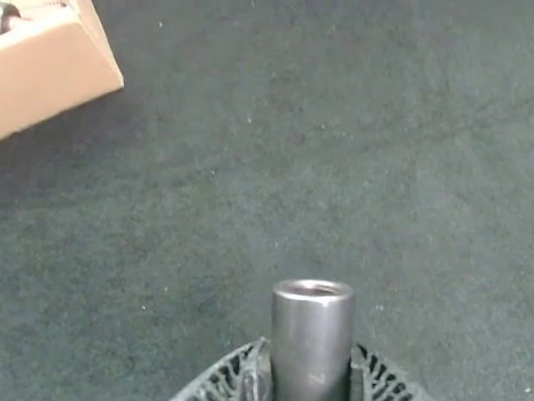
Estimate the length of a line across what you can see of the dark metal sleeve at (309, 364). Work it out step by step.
Real span ≈ 1.8 cm
Edge pixels: (271, 363), (349, 367)
Span in pixels = √((349 − 271)² + (367 − 363)²) = 78 px
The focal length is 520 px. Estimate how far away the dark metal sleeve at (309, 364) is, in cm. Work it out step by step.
Distance from the camera = focal length × real span ÷ span in pixels = 520 × 1.8 ÷ 78 = 12.0 cm
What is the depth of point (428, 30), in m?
0.235
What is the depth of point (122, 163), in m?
0.226
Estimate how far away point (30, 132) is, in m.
0.234
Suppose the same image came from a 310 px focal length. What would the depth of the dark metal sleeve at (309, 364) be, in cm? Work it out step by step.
Distance from the camera = focal length × real span ÷ span in pixels = 310 × 1.8 ÷ 78 = 7.2 cm
